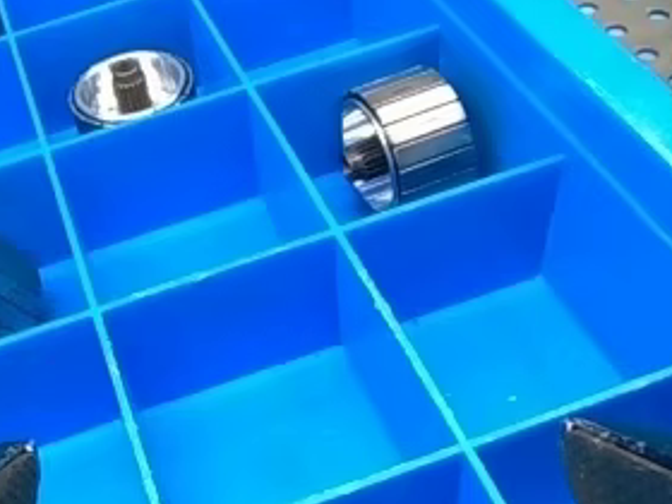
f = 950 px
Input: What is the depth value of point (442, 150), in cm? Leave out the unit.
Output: 23
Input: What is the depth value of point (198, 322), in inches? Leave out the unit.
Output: 8
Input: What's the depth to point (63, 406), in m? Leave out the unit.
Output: 0.20
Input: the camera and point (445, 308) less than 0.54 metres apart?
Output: yes
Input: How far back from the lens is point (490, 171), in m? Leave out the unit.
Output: 0.24
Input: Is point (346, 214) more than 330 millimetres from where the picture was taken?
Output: no
